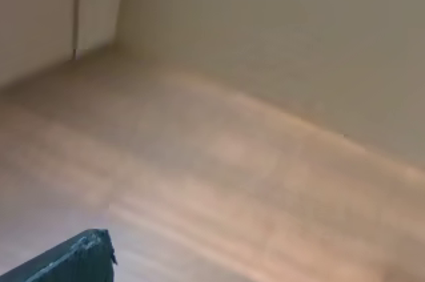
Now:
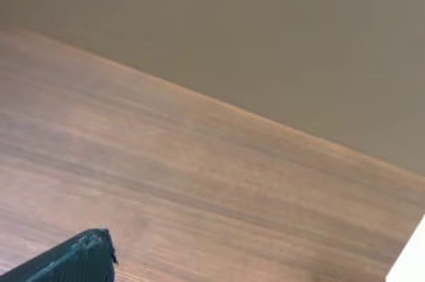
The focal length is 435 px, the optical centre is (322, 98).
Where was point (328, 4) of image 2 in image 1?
[407, 59]
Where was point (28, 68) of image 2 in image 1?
[187, 106]
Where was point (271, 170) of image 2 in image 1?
[357, 190]
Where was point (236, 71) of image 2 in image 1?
[332, 107]
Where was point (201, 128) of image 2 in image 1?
[306, 153]
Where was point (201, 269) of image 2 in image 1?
[307, 263]
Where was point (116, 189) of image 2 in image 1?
[251, 202]
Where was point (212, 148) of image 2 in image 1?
[314, 171]
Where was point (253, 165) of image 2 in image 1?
[344, 185]
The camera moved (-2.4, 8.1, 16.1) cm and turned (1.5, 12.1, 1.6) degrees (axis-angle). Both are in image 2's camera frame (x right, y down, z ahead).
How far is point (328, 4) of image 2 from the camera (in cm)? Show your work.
Same point in image 1: (407, 59)
Lens distortion: small
With the camera's turn undone = (407, 59) rotated by (-1.5, -12.1, -1.6) degrees = (313, 70)
Parallax in y = 70 − 4 = 66 px
Pixels from centre = 70 − 98 = -28 px
Depth = (focal length × move down − pixels from centre × move ahead) / parallax = (435 × 8.1 − (-28) × 16.1) / 66 = (3523.5 − (-450.8)) / 66 = 3974.3 / 66 = 60.2 cm
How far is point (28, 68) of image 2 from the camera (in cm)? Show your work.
Same point in image 1: (187, 106)
Lens distortion: small
With the camera's turn undone = (187, 106) rotated by (-1.5, -12.1, -1.6) degrees = (78, 124)
Parallax in y = 124 − 68 = 56 px
Pixels from centre = 124 − 98 = 26 px
Depth = (focal length × move down − pixels from centre × move ahead) / parallax = (435 × 8.1 − 26 × 16.1) / 56 = (3523.5 − 418.6) / 56 = 3104.9 / 56 = 55.4 cm
